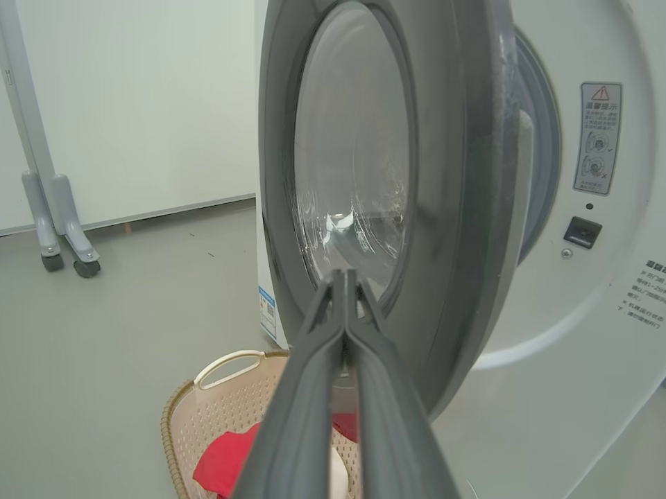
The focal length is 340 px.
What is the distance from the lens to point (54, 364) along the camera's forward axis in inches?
25.09

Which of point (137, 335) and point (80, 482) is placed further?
point (137, 335)

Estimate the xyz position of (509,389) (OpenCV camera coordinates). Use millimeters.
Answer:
(167, 132, 310)

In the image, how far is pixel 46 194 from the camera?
0.92m

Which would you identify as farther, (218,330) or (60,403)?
(218,330)

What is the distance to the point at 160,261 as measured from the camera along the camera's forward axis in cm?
104.8

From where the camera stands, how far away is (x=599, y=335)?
254mm

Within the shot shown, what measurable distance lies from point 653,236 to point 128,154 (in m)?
1.17

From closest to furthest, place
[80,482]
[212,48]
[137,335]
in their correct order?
[80,482], [137,335], [212,48]

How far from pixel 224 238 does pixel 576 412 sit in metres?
1.15

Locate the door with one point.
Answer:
(463,208)

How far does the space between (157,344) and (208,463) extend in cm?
42.8

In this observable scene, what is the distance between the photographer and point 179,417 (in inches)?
17.45

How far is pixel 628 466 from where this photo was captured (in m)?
0.53

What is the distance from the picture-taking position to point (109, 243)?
3.719 ft

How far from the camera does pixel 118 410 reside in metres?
0.56

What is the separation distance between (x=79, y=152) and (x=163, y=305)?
1.631 feet

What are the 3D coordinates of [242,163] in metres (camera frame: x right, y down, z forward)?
(-0.327, -0.309, 1.244)
